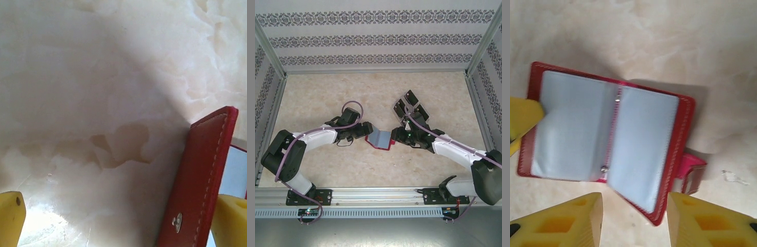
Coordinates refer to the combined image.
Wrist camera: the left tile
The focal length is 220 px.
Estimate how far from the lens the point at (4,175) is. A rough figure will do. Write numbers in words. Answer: Ten centimetres
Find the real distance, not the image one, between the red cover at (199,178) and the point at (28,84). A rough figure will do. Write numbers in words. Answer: Nine centimetres
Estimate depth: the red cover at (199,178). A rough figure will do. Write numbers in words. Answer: Eleven centimetres
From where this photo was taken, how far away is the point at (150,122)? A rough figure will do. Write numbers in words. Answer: Fourteen centimetres
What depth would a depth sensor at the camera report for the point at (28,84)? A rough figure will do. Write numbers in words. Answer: Ten centimetres
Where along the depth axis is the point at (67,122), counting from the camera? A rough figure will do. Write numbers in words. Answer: Eleven centimetres
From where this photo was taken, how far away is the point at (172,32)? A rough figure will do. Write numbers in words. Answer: Fourteen centimetres
